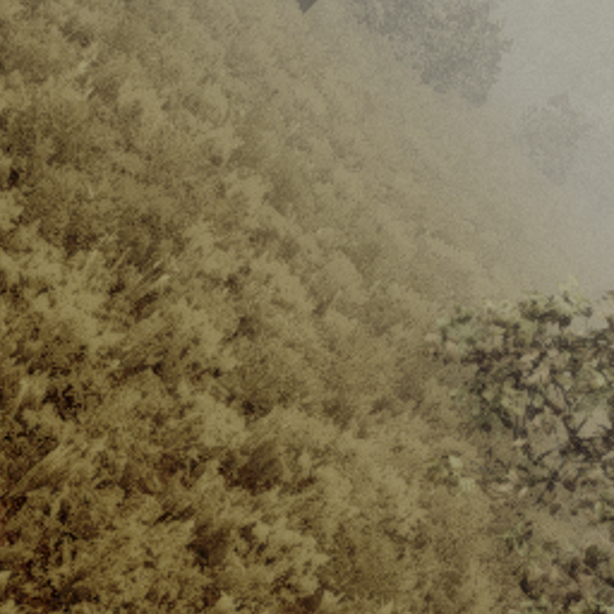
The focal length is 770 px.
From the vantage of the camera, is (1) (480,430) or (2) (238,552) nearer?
(2) (238,552)

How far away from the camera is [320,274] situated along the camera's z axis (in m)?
8.33

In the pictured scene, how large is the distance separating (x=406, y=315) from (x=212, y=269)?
10.2ft

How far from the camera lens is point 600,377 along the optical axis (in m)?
6.57

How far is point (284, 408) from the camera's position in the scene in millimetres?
6158

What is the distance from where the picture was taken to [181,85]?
880 centimetres

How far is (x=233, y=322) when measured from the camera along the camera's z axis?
6362mm

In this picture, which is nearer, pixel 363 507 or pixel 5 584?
pixel 5 584

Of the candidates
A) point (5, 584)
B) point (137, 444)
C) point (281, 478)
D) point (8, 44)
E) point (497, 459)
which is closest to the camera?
point (5, 584)

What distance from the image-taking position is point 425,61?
22.2 meters

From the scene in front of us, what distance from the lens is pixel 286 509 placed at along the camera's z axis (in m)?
5.10

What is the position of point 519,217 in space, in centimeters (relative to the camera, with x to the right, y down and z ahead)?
(551, -221, 1985)

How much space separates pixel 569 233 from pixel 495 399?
18.3 m

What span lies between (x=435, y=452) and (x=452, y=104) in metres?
17.8

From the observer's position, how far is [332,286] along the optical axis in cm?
836

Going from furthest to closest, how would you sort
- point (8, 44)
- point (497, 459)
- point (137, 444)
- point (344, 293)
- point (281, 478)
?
1. point (344, 293)
2. point (497, 459)
3. point (8, 44)
4. point (281, 478)
5. point (137, 444)

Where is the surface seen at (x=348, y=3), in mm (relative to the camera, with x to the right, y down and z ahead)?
(1250, -7839, 21866)

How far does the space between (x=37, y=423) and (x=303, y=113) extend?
26.1ft

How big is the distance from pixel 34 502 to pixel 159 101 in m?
4.75

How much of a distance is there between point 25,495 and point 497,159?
22460 millimetres

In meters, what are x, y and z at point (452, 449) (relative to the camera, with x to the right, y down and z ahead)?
(1.49, 1.47, 7.57)

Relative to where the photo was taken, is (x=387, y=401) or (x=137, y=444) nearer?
(x=137, y=444)
